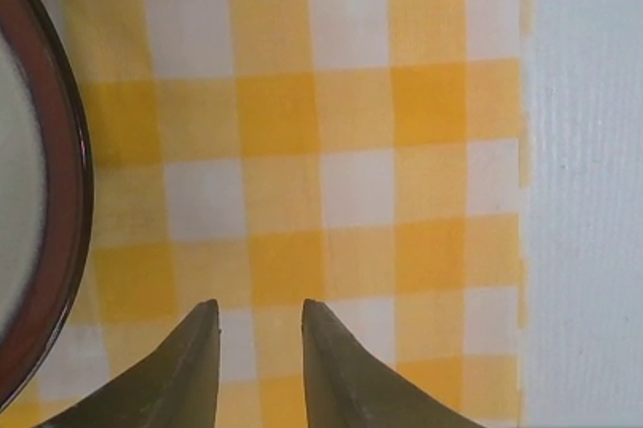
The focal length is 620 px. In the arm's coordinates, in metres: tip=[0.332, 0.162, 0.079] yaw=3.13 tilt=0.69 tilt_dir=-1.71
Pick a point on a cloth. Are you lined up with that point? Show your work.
Cloth: at (289, 24)
Where the gripper would land if it went straight down: (242, 259)
Offset right in the image ~ 0.014 m
Offset up in the image ~ 0.075 m
Image right, in the arm's axes = (cos(yaw), sin(yaw)) = (cos(3.13), sin(3.13)) = (-1.000, 0.012)
Image up, in the arm's axes = (-sin(yaw), cos(yaw)) = (-0.012, -1.000)
Move = offset right * image right + offset up * image up = 0.014 * (-1.000, 0.012) + 0.075 * (-0.012, -1.000) = (-0.015, -0.075) m
Target = tip + move = (0.332, 0.162) + (-0.015, -0.075) = (0.317, 0.087) m
Length of the move = sqrt((-0.015)**2 + (-0.075)**2) = 0.076 m
Lined up (within 0.02 m)? 0.076 >= 0.02, so no
